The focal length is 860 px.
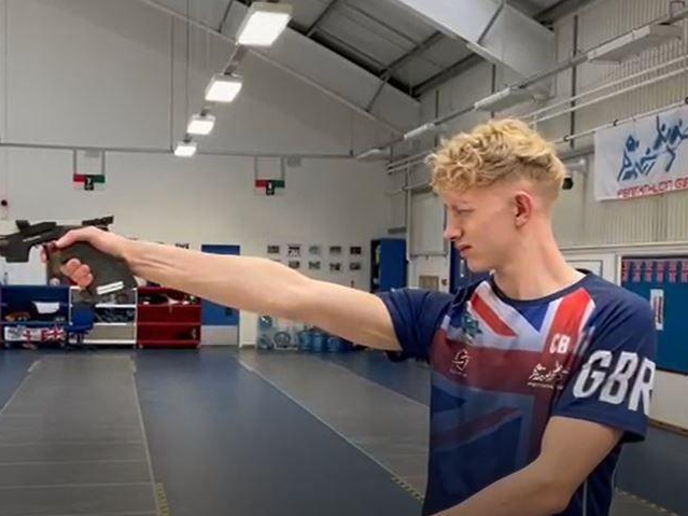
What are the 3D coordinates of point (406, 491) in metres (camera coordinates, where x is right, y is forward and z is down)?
(0.51, 7.01, 1.90)

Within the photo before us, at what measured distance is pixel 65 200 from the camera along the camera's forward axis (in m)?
19.2

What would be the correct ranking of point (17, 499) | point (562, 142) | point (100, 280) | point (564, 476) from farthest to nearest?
point (562, 142) → point (17, 499) → point (100, 280) → point (564, 476)

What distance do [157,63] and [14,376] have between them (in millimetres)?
8636

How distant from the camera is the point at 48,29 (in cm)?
1902

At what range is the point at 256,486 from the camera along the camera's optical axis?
715cm

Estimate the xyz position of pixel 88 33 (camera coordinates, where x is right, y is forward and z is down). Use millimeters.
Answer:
(-5644, 19237, -4957)

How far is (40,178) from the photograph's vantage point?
1914 cm

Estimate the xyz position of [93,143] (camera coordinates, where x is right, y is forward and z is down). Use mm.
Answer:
(-5558, 19266, -2530)

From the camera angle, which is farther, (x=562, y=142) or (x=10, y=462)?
(x=562, y=142)

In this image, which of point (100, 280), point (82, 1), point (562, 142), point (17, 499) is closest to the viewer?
point (100, 280)

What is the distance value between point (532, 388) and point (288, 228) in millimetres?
18936

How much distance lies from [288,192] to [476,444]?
745 inches

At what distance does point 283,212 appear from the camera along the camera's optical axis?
802 inches

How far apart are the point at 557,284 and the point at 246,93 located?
18.9m

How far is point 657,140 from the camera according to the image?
32.5 feet

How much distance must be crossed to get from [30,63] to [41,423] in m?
11.8

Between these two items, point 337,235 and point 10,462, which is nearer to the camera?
point 10,462

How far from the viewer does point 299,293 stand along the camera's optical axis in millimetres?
1916

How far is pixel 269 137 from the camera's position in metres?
20.1

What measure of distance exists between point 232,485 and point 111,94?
14.1 m

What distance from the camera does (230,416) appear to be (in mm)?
10533

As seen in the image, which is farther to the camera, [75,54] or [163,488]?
[75,54]
